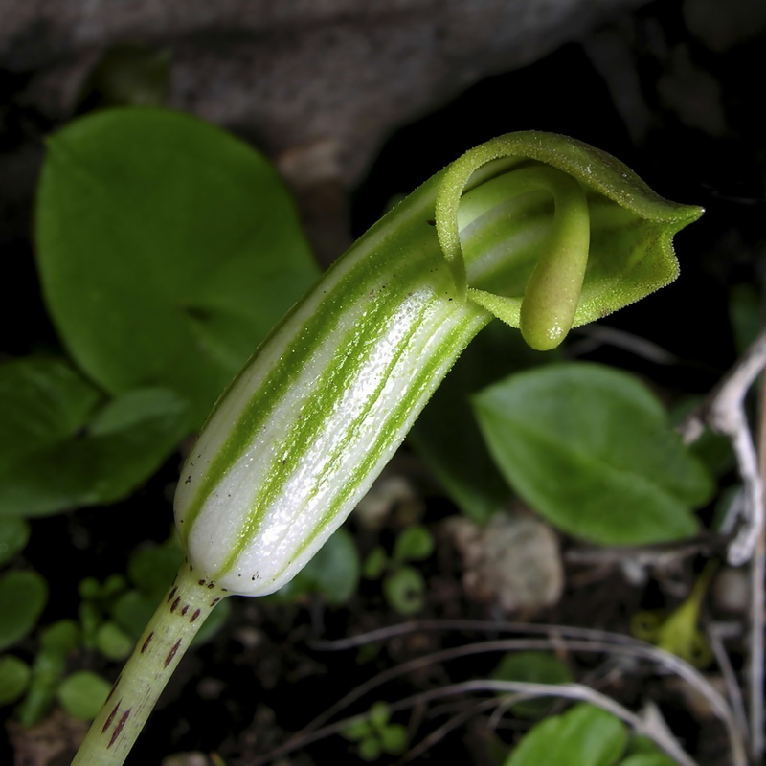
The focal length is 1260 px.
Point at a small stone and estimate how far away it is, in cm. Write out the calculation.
Position in the image: (509, 561)
Edge pixels: (448, 521), (560, 594)
Apparent span = sqrt((560 - 448)^2 + (594 - 521)^2) = 134 px
Actual span: about 1.6 cm
Depth = focal length * actual span / apparent span = 1260 * 1.6 / 134 = 15.0 cm
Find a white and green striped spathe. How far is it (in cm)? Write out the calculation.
Position in the image: (409, 340)
Edge pixels: (183, 539), (616, 160)
Apparent span = sqrt((616 - 183)^2 + (539 - 160)^2) = 575 px
Actual span: about 4.2 cm
Depth = focal length * actual span / apparent span = 1260 * 4.2 / 575 = 9.2 cm
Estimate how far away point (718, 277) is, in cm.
16.1
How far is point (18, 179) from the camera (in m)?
0.152
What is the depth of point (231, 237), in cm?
13.9
